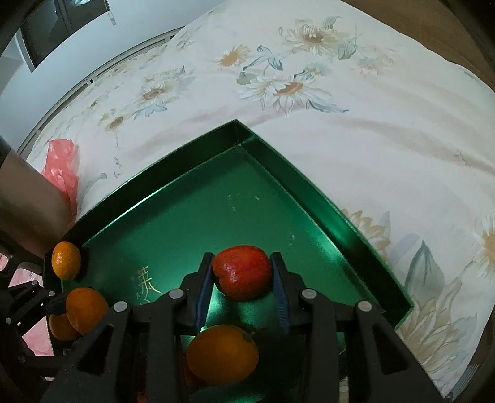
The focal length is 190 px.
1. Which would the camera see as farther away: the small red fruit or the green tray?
Between the small red fruit and the green tray, the object deeper in the scene is the green tray.
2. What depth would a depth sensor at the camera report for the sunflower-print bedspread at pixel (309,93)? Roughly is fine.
The sunflower-print bedspread is at a depth of 218 millimeters.
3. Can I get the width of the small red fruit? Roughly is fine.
The real width of the small red fruit is roughly 33 millimeters.
